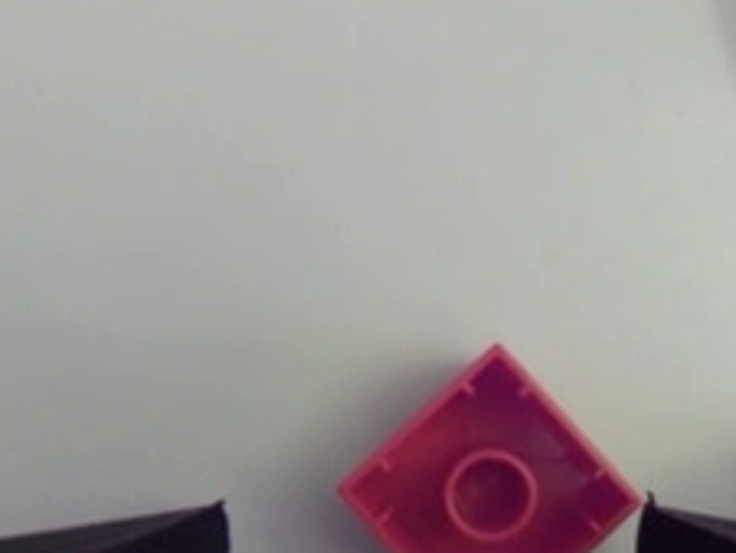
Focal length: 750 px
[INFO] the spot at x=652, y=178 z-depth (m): 0.13
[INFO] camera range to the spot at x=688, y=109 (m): 0.13
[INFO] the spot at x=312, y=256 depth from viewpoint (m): 0.13
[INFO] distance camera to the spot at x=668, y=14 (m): 0.13
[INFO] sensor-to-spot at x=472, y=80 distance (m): 0.13
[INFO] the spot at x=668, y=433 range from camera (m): 0.12
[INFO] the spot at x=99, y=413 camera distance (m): 0.13
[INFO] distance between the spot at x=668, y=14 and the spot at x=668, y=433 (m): 0.08
